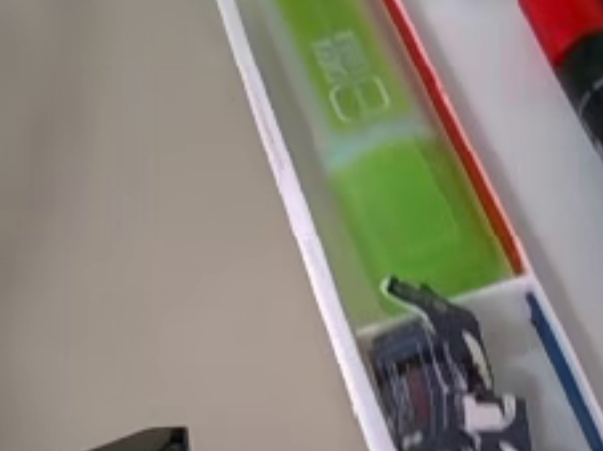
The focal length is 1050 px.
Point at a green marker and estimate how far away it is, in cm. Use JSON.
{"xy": [418, 224], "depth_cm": 19.9}
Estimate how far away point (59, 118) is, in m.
0.282
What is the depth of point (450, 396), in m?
0.180
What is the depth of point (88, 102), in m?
0.283
